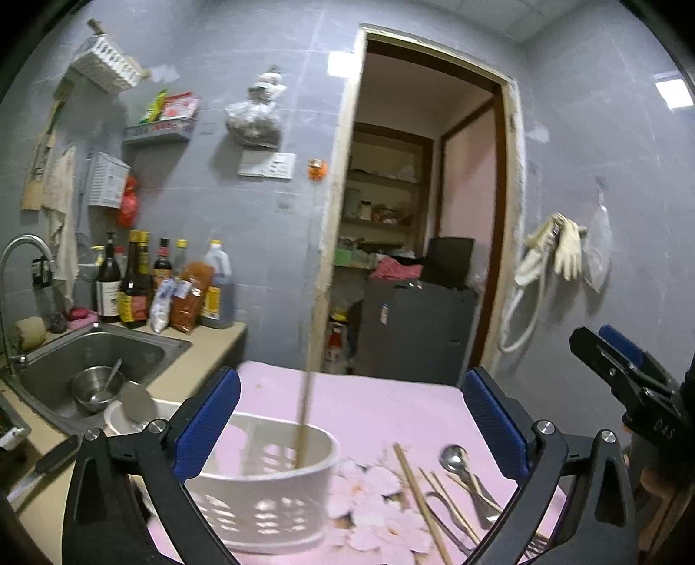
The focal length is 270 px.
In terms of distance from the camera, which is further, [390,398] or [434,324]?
[434,324]

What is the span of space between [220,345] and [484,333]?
993 mm

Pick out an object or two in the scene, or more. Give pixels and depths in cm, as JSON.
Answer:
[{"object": "spoon", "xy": [453, 458], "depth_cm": 30.1}, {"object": "white basket", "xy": [269, 500], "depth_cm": 13.6}, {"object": "pink table", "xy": [369, 404], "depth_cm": 44.5}]

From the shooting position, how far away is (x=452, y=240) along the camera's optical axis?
58.59 inches

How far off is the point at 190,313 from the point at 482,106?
1878 millimetres

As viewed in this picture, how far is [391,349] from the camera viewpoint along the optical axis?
51.13 inches

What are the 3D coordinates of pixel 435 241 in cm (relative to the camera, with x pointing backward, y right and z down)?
(-169.0, 57.5, -34.1)

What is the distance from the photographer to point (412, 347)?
1314mm

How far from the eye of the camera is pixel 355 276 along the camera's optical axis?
2148mm

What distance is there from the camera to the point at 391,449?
13.11 inches

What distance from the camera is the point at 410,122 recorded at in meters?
1.907

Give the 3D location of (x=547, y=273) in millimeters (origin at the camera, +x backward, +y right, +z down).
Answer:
(-829, 773, -78)

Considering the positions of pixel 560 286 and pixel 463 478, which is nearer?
pixel 463 478

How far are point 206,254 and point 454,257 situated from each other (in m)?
1.267

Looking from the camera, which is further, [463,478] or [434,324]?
[434,324]

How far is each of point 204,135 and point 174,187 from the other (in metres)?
0.202

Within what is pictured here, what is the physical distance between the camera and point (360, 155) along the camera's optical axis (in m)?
2.031

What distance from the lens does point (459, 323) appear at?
1.342m
